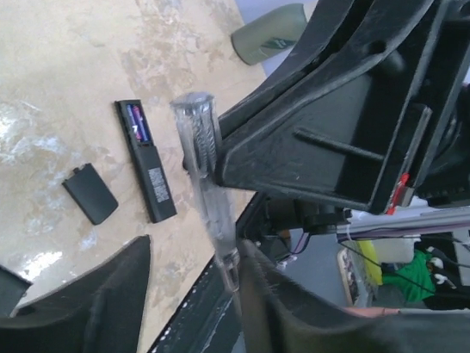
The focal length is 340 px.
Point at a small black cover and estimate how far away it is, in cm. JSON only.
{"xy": [86, 187], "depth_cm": 33.9}
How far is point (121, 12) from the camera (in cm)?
43.0
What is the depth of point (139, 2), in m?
0.459
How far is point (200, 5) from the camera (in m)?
0.582
